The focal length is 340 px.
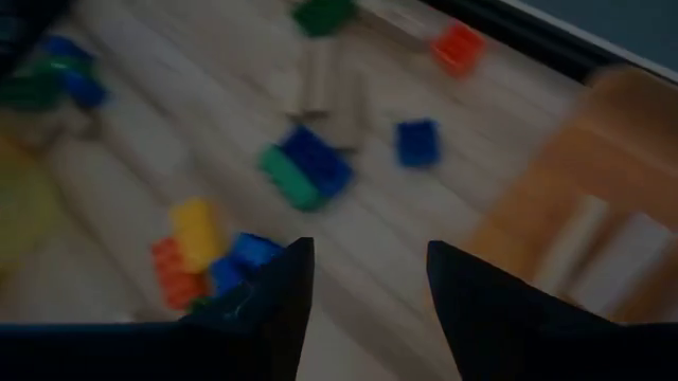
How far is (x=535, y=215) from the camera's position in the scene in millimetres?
260

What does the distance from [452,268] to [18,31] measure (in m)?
0.61

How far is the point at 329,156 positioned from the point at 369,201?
0.168 ft

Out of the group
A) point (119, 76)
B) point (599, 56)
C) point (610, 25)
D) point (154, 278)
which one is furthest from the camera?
point (119, 76)

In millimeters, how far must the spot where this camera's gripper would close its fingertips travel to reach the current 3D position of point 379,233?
180

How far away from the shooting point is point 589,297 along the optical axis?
0.737 ft

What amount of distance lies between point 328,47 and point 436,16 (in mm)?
102

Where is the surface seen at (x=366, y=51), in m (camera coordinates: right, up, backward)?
(0.023, 0.134, -0.327)

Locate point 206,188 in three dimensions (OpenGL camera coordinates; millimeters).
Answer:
(-135, 3, -339)

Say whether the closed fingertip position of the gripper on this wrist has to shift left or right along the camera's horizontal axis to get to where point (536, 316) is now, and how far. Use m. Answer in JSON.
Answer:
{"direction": "right", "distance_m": 0.024}

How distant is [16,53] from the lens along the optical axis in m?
0.44

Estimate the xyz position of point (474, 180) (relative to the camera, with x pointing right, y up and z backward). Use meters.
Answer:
(0.107, 0.009, -0.277)

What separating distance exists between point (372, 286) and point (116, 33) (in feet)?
1.42

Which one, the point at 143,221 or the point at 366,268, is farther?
the point at 143,221

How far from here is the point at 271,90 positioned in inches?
13.56

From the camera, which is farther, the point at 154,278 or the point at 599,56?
the point at 154,278

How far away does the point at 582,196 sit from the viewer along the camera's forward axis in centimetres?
25.4

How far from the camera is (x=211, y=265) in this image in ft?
0.94

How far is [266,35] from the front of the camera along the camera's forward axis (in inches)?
14.21

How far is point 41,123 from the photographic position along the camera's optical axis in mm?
401

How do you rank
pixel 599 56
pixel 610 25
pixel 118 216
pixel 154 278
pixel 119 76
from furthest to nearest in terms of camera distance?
pixel 119 76 > pixel 118 216 > pixel 154 278 > pixel 610 25 > pixel 599 56

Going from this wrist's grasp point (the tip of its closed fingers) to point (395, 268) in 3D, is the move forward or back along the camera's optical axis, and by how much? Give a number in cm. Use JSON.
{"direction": "forward", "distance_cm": 16.9}

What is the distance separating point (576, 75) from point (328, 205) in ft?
0.74

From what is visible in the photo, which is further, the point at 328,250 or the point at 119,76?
the point at 119,76

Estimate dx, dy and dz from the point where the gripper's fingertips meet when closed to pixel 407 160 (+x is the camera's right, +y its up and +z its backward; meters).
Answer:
(0.042, 0.044, -0.166)

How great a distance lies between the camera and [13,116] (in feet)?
1.35

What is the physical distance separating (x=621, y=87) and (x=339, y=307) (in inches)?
9.73
